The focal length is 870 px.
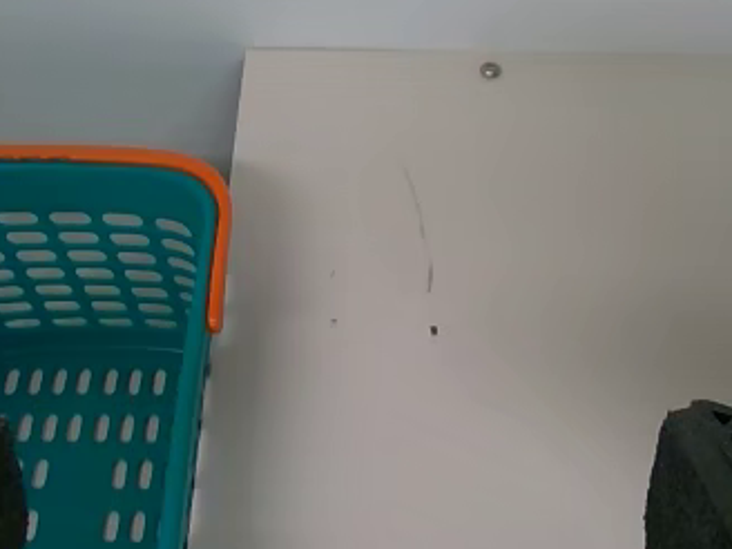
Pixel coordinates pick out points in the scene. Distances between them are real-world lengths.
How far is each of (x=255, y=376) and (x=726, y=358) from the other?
26.5cm

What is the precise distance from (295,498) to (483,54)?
0.333 m

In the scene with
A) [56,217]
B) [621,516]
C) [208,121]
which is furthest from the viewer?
[208,121]

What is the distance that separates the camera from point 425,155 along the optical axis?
22.20 inches

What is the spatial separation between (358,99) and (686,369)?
0.896 ft

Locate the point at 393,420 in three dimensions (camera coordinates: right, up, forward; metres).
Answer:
(0.015, -0.080, 0.468)

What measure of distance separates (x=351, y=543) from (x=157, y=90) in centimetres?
37.2

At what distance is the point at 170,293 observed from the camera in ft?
1.934

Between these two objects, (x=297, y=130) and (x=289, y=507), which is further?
(x=297, y=130)

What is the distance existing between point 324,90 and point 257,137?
0.058m

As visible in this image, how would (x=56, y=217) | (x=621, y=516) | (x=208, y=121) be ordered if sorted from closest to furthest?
1. (x=621, y=516)
2. (x=56, y=217)
3. (x=208, y=121)

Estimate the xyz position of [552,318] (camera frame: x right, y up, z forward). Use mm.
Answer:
(107, -26, 499)

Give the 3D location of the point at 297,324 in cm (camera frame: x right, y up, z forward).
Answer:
(-3.9, -2.9, 50.1)

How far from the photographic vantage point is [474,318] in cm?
50.0

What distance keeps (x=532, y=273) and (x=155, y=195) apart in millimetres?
226

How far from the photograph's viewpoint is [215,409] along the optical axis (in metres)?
0.475

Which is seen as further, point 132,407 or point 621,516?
point 132,407

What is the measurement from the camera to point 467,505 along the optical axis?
44.1 centimetres

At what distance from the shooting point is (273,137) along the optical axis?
22.60 inches

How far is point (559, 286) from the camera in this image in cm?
51.0

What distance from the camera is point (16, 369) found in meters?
0.641

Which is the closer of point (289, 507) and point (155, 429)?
point (289, 507)

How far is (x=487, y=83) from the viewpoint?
59.5 cm
